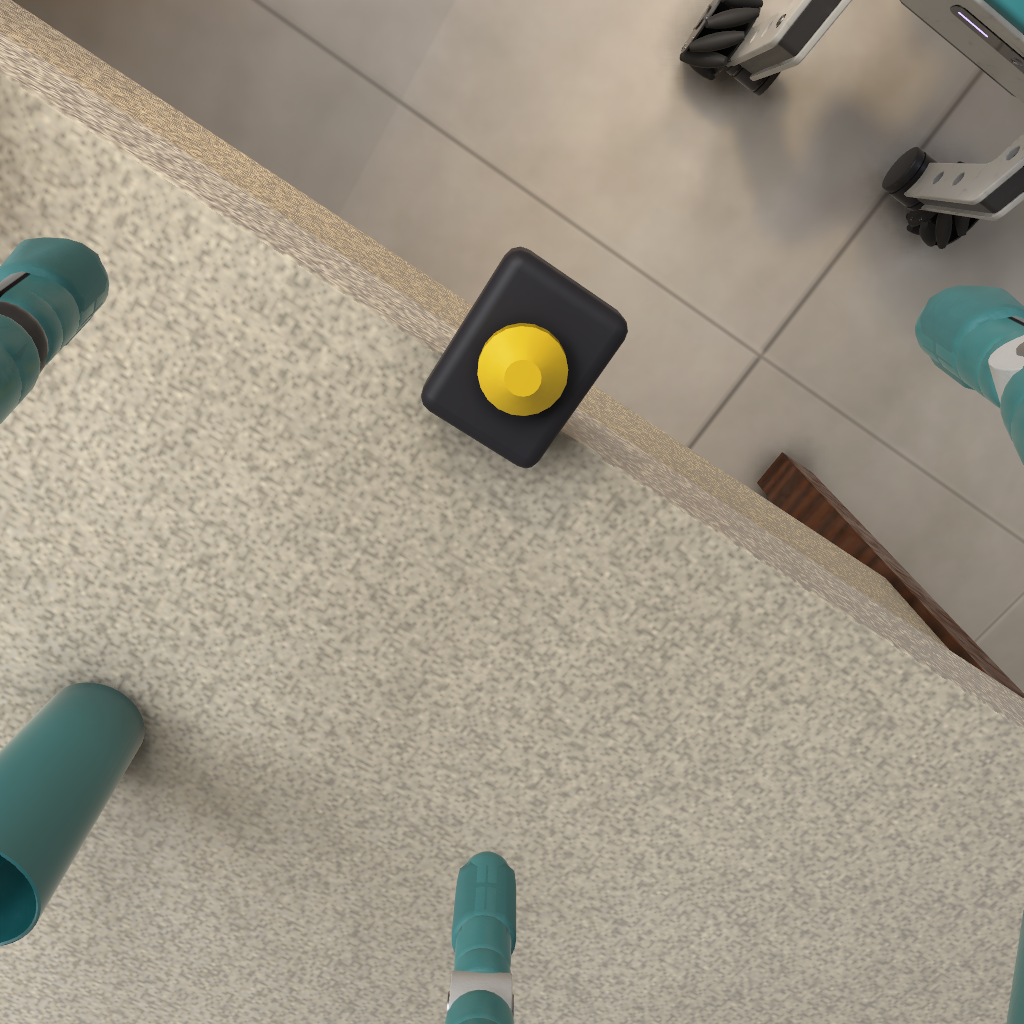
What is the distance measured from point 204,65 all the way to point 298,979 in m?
1.045

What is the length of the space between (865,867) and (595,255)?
84.8cm

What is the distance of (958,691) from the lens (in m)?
0.490

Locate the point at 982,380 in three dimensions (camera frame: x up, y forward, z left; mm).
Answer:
(21, 131, -74)

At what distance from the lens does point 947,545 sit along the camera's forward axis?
130.8 centimetres

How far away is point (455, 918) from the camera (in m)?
0.196

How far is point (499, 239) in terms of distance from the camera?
113.9 cm

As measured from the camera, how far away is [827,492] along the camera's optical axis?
115.0 cm

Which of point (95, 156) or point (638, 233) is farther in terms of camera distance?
point (638, 233)

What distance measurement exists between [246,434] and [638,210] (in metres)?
0.840

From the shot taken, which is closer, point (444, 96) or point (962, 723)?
point (962, 723)

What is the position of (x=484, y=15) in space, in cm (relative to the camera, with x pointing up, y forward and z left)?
(61.9, 103.7, 3.4)

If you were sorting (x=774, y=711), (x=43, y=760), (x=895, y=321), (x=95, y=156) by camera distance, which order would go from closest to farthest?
(x=95, y=156) → (x=43, y=760) → (x=774, y=711) → (x=895, y=321)

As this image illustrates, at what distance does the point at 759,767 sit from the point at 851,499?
87.0 centimetres

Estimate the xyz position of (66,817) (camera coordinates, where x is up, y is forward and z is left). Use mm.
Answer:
(-152, 413, 221)

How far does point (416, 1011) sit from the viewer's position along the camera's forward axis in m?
0.599

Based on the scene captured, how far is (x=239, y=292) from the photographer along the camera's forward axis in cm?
40.6

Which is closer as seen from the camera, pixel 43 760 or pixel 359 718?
pixel 43 760

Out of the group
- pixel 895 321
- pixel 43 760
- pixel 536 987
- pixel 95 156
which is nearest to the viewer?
pixel 95 156

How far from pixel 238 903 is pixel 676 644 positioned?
34.5cm

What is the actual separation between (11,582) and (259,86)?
0.842 metres

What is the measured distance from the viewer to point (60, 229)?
396mm

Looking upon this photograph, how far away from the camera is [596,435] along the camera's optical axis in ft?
1.552
